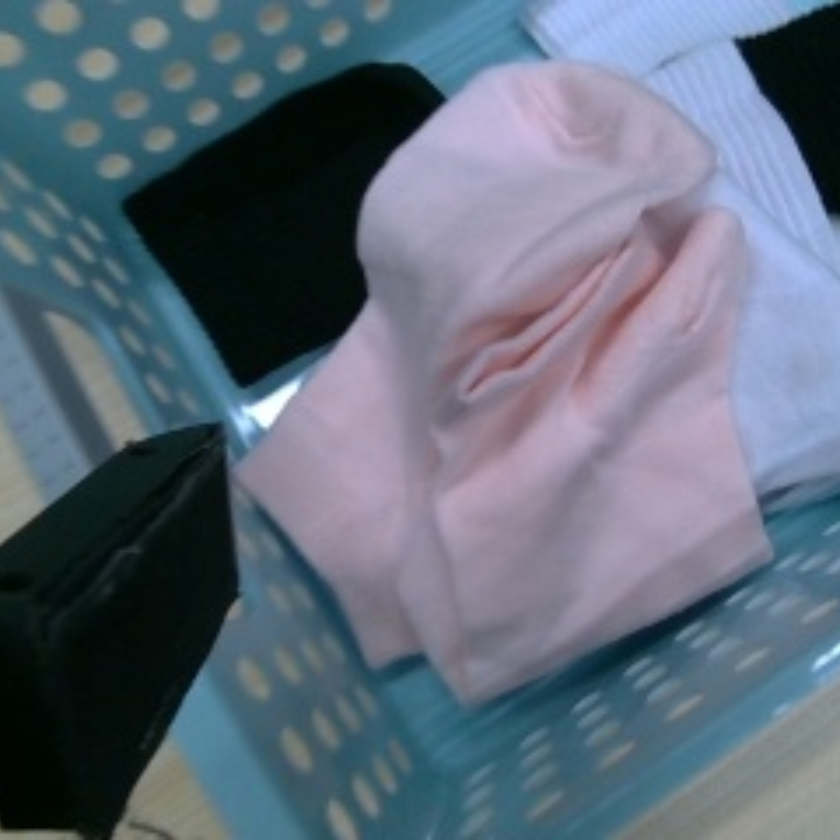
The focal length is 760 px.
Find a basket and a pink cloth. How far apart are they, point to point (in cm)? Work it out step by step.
Basket: pixel (47, 99), depth ≈ 19.0 cm
Pink cloth: pixel (495, 470), depth ≈ 17.9 cm
Difference in the image plane ≈ 14.6 cm
Depth difference = 19.0 − 17.9 = 1.1 cm
Straight-line distance = √(difference in the image plane² + depth difference²) = √(14.6² + 1.1²) = 14.6 cm
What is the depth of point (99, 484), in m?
0.08
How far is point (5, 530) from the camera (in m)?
0.22
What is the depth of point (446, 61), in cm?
24.2
